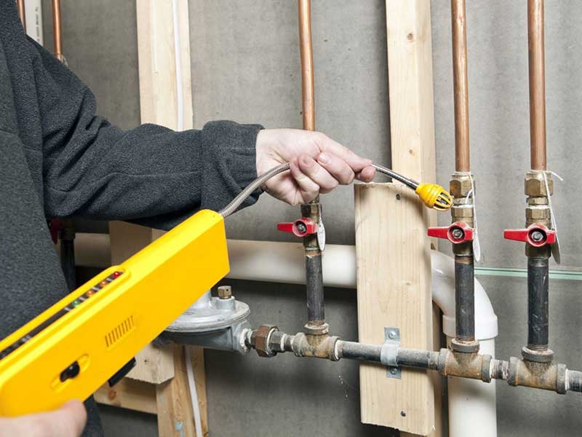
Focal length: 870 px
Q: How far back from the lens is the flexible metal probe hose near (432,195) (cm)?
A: 90.7 cm
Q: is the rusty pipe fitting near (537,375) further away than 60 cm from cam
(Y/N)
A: Y
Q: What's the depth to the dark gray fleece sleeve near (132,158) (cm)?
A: 94.9 cm
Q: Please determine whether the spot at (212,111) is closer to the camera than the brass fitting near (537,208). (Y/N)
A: N
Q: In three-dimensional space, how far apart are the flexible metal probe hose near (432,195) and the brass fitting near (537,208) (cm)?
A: 11.1 cm
